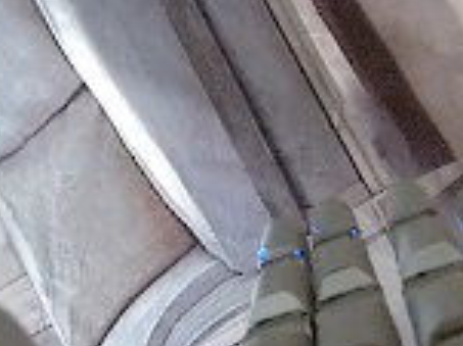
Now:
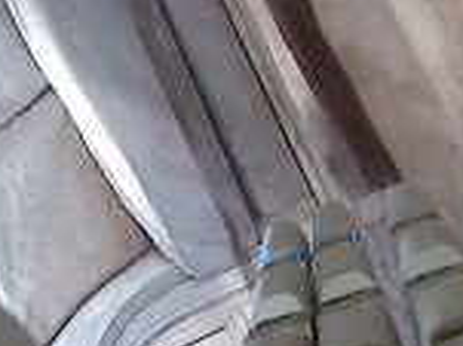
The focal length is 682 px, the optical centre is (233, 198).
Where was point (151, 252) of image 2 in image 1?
[196, 249]
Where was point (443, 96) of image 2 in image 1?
out of view
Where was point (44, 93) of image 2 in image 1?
[78, 93]
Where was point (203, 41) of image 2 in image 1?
[239, 27]
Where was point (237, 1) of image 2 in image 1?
out of view
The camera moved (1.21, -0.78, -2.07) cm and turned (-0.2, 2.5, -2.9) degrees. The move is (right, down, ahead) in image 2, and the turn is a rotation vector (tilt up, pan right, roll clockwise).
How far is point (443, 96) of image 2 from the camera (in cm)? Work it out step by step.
Same point in image 1: out of view, so can't triangulate
Depth ≈ 56.1 cm
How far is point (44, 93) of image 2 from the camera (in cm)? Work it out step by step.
Same point in image 1: (78, 93)
Lens distortion: small, but non-square pixels can throw off triangulation
Depth ≈ 61.8 cm
